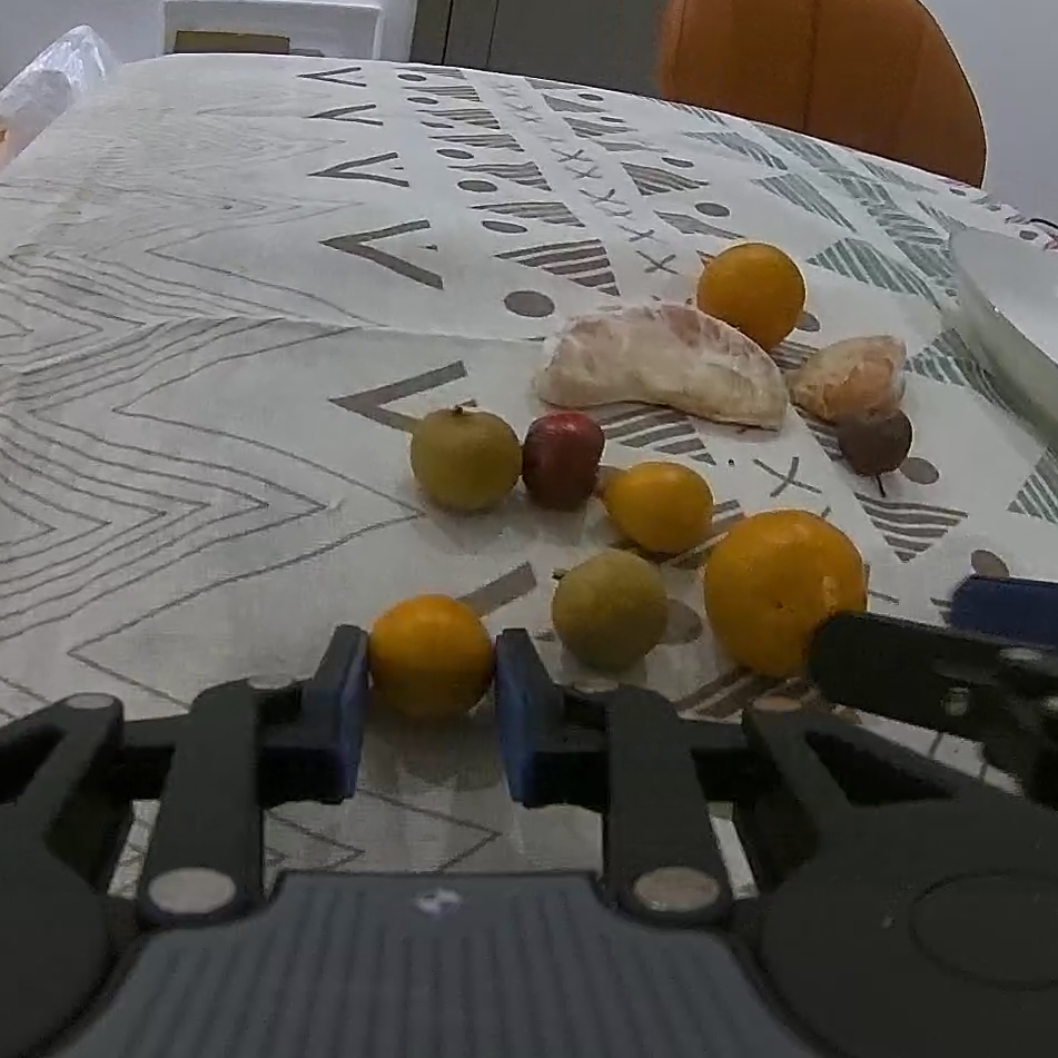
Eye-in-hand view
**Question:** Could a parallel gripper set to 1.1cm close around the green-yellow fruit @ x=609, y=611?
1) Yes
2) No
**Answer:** 2)

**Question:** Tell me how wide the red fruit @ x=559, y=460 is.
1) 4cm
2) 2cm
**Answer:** 2)

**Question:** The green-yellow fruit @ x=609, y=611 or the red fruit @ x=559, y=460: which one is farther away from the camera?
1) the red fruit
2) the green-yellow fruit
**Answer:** 1)

